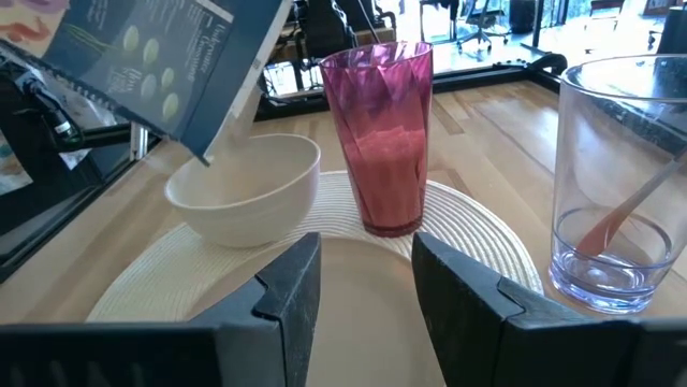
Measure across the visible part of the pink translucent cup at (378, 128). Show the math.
Actual size ≈ 16.9 cm
Edge pixels: (376, 44), (381, 236)
Size in pixels = sqrt((381 - 376)^2 + (236 - 44)^2) = 192 px
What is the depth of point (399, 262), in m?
0.289
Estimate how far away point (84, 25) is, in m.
0.282
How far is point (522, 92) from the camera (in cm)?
61.1
